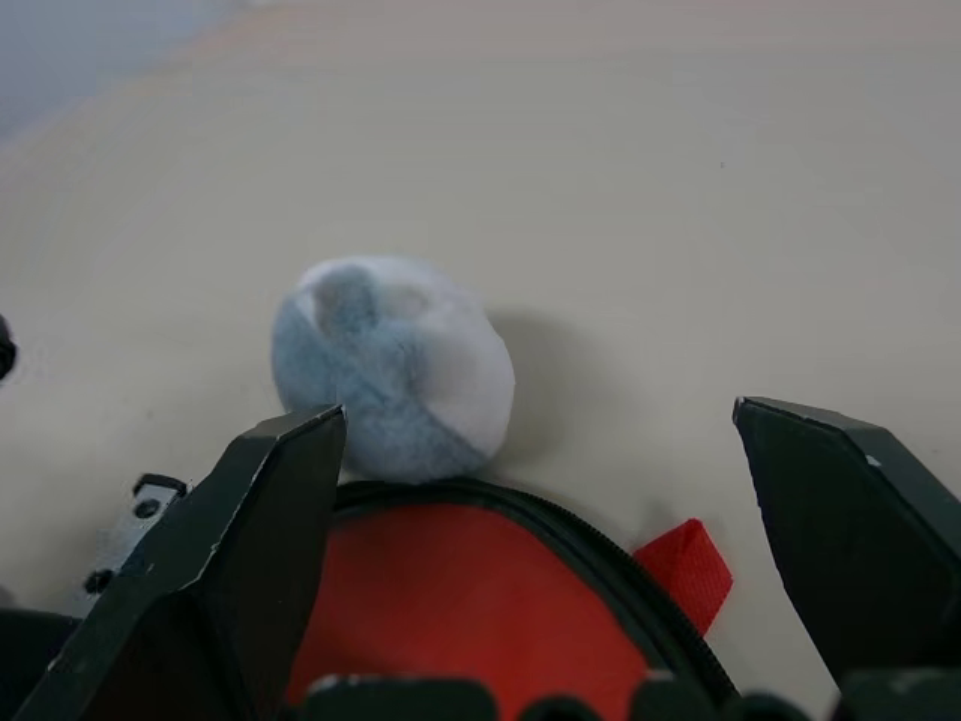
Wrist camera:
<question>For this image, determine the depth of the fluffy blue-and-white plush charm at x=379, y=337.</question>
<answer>~15.4 cm</answer>
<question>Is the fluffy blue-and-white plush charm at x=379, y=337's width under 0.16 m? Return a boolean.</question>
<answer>True</answer>
